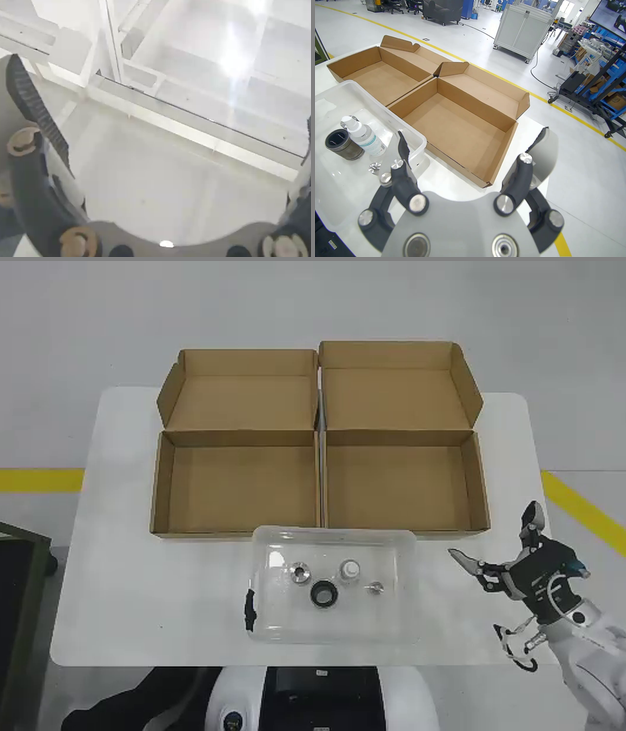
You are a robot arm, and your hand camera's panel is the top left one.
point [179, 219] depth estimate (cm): 268
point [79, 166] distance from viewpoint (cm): 297
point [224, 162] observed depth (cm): 284
